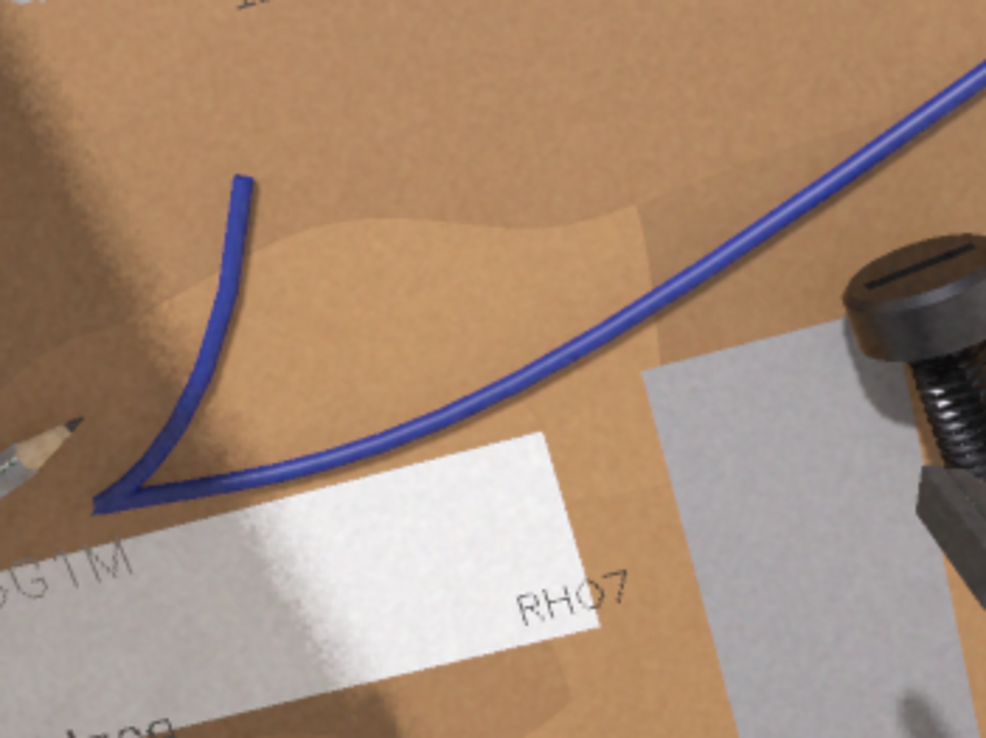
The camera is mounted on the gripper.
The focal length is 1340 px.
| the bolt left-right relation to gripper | right |
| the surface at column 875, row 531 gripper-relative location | right: 8.8 cm, down: 6.6 cm, forward: 11.3 cm |
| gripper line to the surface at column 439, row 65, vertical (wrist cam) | up: 3.1 cm |
